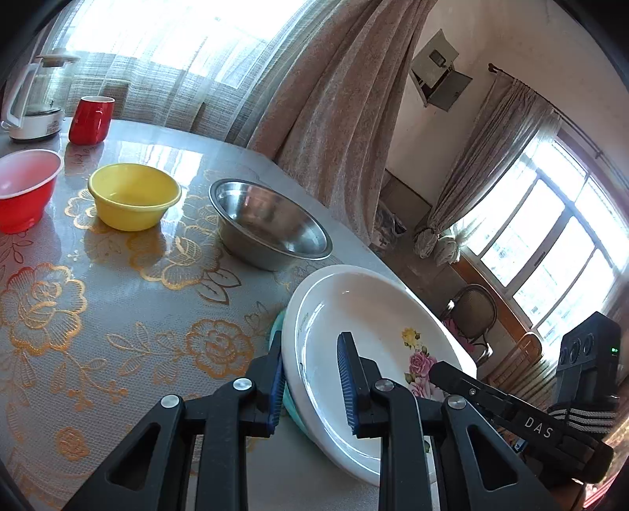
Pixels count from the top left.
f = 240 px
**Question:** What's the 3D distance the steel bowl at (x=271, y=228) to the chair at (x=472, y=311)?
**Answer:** ~2088 millimetres

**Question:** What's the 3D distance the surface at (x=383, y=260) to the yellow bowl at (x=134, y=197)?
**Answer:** ~2250 millimetres

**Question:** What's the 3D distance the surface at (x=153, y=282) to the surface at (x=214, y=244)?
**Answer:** ~104 millimetres

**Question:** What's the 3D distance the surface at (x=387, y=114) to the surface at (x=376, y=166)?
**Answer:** ~342 millimetres

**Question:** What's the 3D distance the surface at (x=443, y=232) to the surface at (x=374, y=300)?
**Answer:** ~2133 millimetres

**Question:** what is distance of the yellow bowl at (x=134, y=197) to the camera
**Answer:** ~232 millimetres

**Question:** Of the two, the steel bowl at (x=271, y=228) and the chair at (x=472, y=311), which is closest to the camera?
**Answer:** the steel bowl

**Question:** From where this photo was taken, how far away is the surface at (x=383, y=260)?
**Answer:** ~2285 millimetres

